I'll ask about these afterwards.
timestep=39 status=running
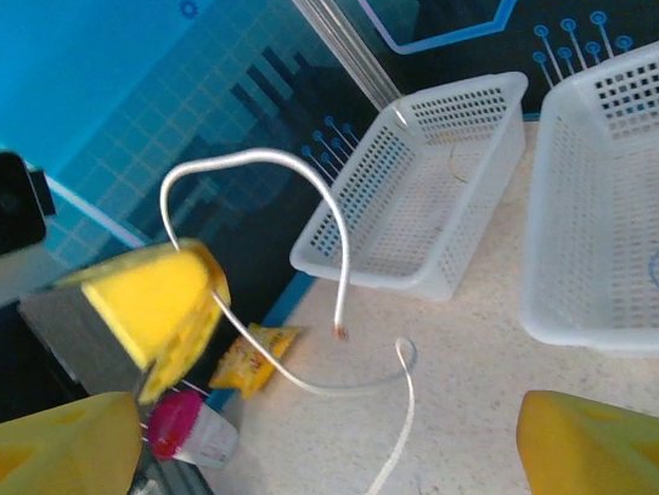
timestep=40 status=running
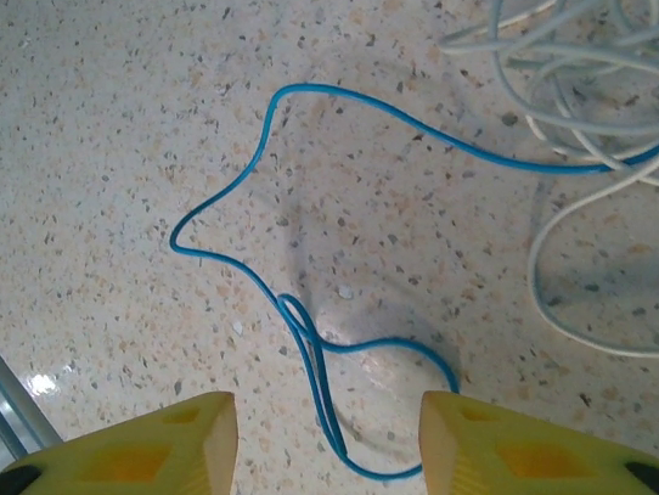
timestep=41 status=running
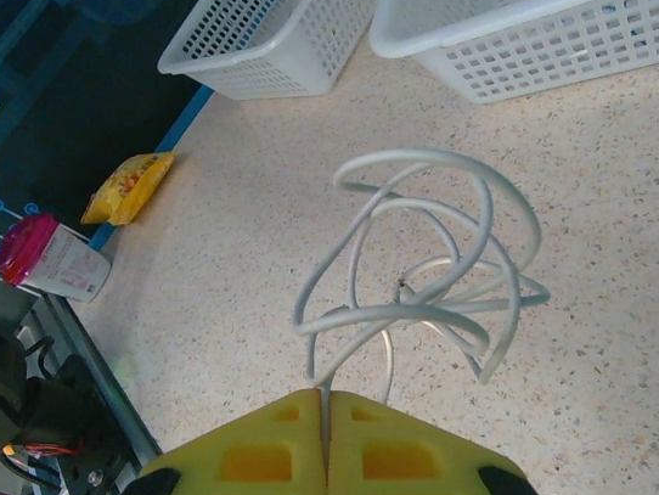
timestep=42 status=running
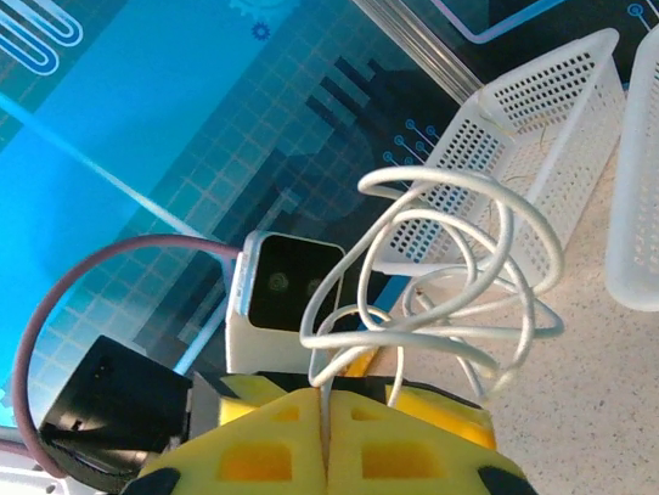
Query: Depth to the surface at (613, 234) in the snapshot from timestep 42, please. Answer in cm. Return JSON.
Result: {"answer_cm": 35.6}
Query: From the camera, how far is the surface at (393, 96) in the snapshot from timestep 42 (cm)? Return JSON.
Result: {"answer_cm": 83.7}
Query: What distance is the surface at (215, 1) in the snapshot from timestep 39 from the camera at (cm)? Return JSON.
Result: {"answer_cm": 72.7}
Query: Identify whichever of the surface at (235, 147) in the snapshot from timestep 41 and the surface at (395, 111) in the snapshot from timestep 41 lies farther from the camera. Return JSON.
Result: {"answer": "surface at (235, 147) in the snapshot from timestep 41"}
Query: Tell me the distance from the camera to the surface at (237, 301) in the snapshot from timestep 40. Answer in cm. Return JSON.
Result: {"answer_cm": 15.4}
